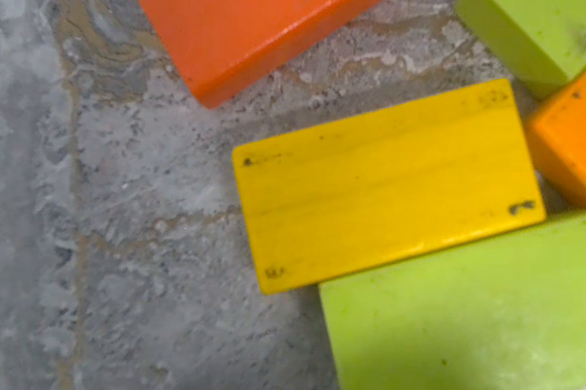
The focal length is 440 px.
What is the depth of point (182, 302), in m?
0.098
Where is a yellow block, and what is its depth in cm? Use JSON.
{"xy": [369, 190], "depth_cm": 8.6}
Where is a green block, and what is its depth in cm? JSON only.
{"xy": [469, 329], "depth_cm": 8.2}
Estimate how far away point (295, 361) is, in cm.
9.7
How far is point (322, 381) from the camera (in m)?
0.096
